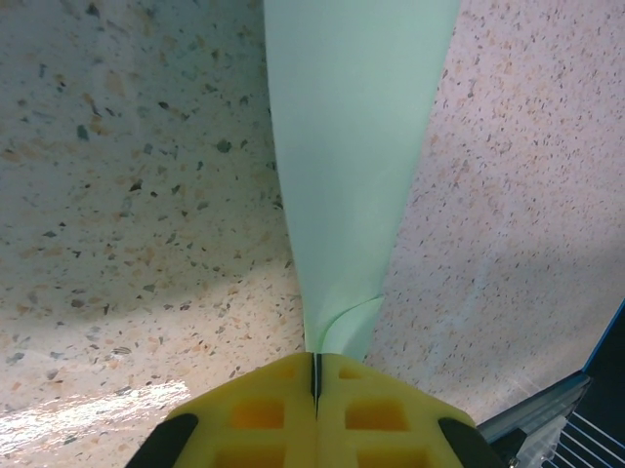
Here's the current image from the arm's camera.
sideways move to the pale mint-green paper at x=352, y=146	Right: 1.0 centimeters.
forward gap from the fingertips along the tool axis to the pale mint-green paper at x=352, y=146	5.1 centimeters.
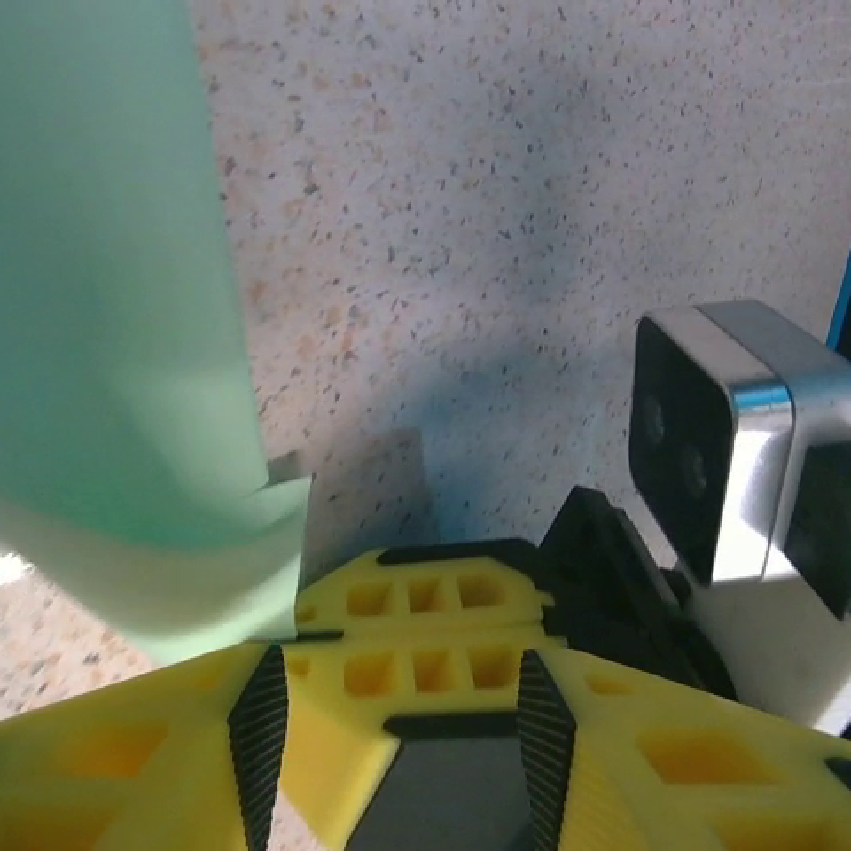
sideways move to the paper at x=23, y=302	Left: 5.7 centimeters.
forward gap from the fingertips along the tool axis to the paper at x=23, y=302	3.0 centimeters.
